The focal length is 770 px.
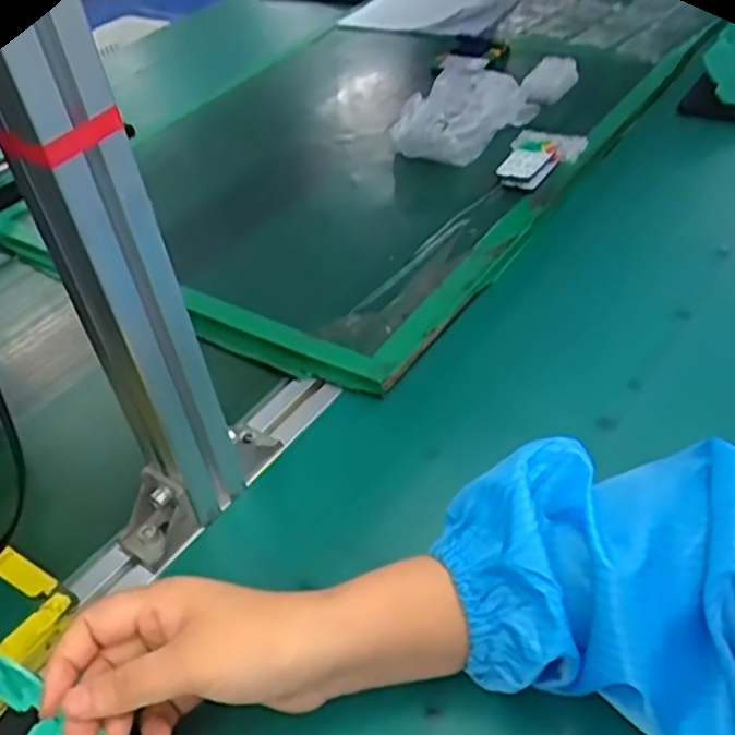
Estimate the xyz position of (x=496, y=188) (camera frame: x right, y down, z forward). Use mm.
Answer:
(119, -166, 711)

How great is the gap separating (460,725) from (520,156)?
51.7cm

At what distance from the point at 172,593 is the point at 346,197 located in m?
0.47

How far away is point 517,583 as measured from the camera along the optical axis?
348mm

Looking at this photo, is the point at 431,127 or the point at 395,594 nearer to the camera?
the point at 395,594

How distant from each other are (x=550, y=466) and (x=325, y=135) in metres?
0.85

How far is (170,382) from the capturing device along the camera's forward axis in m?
0.42

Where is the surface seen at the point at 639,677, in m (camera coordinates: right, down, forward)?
(0.115, 0.131, 0.326)

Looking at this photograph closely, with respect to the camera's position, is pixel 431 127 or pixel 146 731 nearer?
pixel 146 731

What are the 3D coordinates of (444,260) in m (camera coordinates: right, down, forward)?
(0.064, -0.089, 0.639)

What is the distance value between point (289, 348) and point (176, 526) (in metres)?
0.17

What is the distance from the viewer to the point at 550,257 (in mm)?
719

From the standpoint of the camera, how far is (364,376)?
0.55m

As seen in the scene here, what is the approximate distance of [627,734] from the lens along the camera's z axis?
1.208 feet

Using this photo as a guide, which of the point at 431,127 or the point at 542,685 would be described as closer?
the point at 542,685

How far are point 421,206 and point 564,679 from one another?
19.36 inches

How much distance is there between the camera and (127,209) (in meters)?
0.35

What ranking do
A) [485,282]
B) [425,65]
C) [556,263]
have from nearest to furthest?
[485,282] < [556,263] < [425,65]

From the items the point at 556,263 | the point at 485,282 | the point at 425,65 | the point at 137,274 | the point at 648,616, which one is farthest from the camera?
the point at 425,65

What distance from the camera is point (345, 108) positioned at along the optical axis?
0.97m

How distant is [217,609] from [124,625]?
47 millimetres

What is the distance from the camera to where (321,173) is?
81.3cm

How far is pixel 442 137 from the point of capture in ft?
2.43
